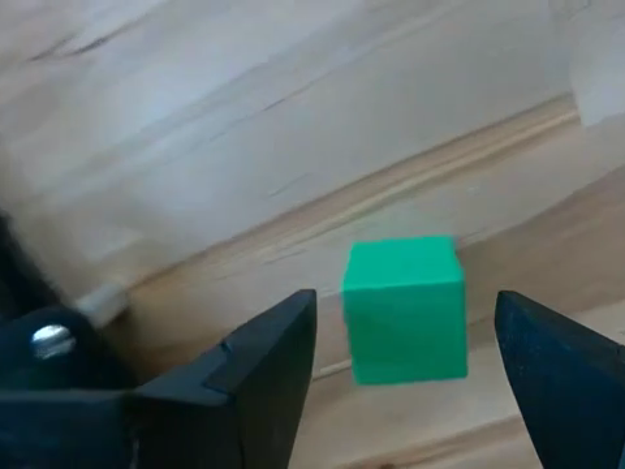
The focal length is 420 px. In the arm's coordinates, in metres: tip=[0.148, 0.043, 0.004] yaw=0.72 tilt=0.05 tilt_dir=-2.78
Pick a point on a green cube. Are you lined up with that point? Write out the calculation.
Green cube: at (405, 278)
Going straight down, the gripper lands at: (414, 312)
Error right in the image ~ -0.003 m
Error up in the image ~ 0.012 m
Image right, in the arm's axes = (cos(yaw), sin(yaw)) = (cos(0.72), sin(0.72)) = (0.752, 0.659)
Image up, in the arm's axes = (-sin(yaw), cos(yaw)) = (-0.659, 0.752)
Move = error right * image right + error up * image up = -0.003 * (0.752, 0.659) + 0.012 * (-0.659, 0.752) = (-0.010, 0.007) m
New position = tip + move = (0.148, 0.043) + (-0.010, 0.007) = (0.138, 0.050) m
Length of the move = sqrt((-0.010)**2 + 0.007**2) = 0.012 m
Lined up (within 0.02 m)? 0.012 < 0.02, so yes
